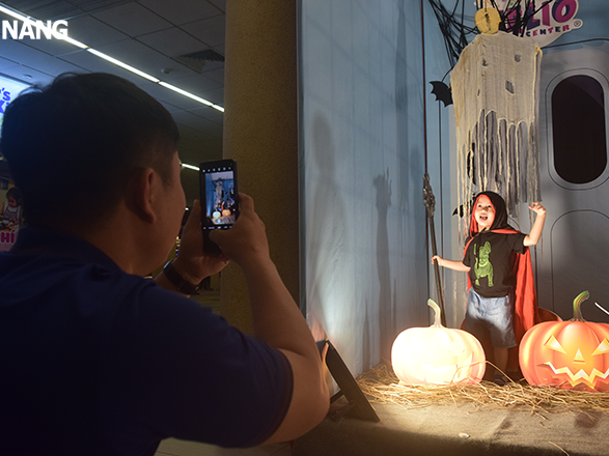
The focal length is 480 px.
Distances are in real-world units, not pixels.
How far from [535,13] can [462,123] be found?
4.58ft

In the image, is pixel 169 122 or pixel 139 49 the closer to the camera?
pixel 169 122

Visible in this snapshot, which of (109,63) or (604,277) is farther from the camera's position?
(109,63)

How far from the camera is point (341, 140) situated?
2.44 metres

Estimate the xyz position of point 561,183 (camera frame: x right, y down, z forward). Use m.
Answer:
(1.96, -0.34, 3.71)

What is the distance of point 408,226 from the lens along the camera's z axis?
358 cm

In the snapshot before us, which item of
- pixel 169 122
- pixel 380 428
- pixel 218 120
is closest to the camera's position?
pixel 169 122

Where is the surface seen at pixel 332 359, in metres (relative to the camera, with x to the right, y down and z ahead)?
(0.12, 0.55, 2.03)

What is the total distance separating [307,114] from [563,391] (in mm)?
1841

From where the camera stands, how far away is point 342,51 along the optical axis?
2494 mm

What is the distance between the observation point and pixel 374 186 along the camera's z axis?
9.63 ft

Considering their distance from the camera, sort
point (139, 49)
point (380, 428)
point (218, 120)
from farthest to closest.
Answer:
1. point (218, 120)
2. point (139, 49)
3. point (380, 428)

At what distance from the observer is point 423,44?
3.91 meters

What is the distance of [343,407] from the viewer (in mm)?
2077

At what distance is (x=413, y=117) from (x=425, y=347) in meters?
2.02

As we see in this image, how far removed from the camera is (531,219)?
360 centimetres

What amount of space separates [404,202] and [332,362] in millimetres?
1767

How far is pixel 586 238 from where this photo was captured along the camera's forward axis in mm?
3626

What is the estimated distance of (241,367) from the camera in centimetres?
45

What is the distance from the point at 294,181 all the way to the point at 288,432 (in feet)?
5.60

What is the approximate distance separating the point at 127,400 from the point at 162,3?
5.06 meters

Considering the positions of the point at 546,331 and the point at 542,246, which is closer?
the point at 546,331

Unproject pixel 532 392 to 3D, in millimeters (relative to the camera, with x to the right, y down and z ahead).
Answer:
(1135, 818, 2417)
